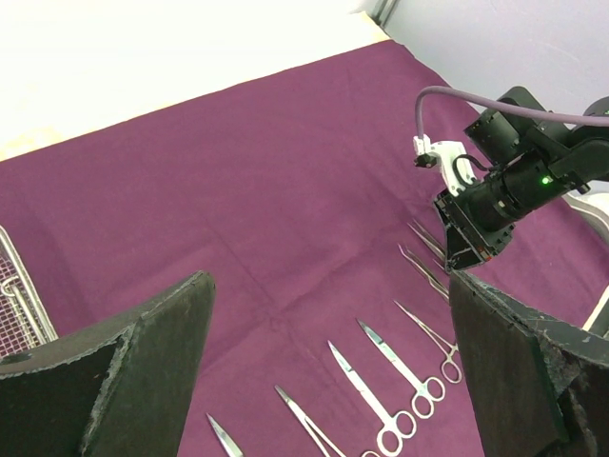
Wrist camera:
Could you check which is nearer to the camera, the spot at (291, 324) or the spot at (121, 408)?
spot at (121, 408)
Could you check which is nearer to the camera, the spot at (7, 87) or the spot at (534, 177)?
spot at (534, 177)
Could you check which is nearer to the camera, the spot at (287, 415) or the spot at (239, 114)?
spot at (287, 415)
Tell me the distance from the viewpoint to the spot at (87, 314). In mm, please. Number only.
411
How far is the spot at (291, 324) from the spot at (87, 314) (mm)? Number only.
205
